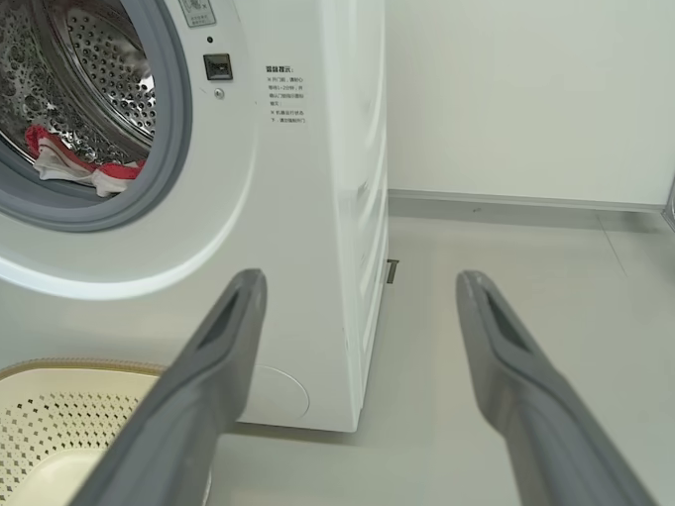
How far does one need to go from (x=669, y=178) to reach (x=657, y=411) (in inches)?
20.10

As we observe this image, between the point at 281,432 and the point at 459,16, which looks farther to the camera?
the point at 459,16

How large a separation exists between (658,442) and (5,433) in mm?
800

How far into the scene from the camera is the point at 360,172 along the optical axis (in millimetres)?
543

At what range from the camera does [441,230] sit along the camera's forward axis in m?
1.08

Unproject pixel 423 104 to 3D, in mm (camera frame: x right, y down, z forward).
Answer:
(164, -286, 942)

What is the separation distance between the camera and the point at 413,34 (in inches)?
34.62

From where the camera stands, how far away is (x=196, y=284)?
50.3cm

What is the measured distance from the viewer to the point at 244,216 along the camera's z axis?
0.45 meters

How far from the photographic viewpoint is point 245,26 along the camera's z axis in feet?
1.20

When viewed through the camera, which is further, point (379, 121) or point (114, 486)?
point (379, 121)

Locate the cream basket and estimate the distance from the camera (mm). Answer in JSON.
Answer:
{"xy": [6, 439], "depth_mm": 558}

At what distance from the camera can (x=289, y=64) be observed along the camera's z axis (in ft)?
1.24

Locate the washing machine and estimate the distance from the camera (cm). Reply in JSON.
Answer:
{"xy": [312, 211], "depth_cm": 44.0}

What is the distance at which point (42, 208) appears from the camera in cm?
51.3

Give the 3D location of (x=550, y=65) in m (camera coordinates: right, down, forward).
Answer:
(0.375, -0.332, 0.865)

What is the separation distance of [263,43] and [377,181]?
0.39 m

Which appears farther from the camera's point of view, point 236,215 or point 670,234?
point 670,234

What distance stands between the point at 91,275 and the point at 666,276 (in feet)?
3.13
